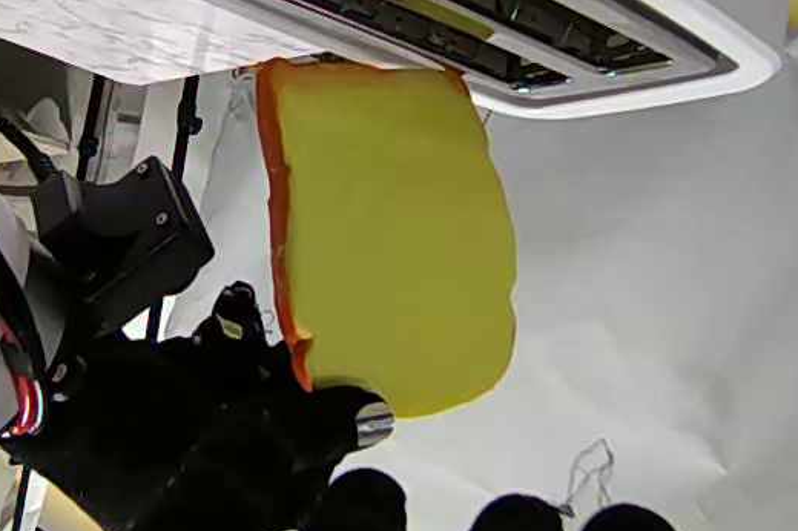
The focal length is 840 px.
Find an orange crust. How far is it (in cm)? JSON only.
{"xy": [278, 194], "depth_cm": 30.4}
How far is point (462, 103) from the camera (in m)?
0.339
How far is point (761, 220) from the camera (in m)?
0.795
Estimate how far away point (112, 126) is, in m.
1.683
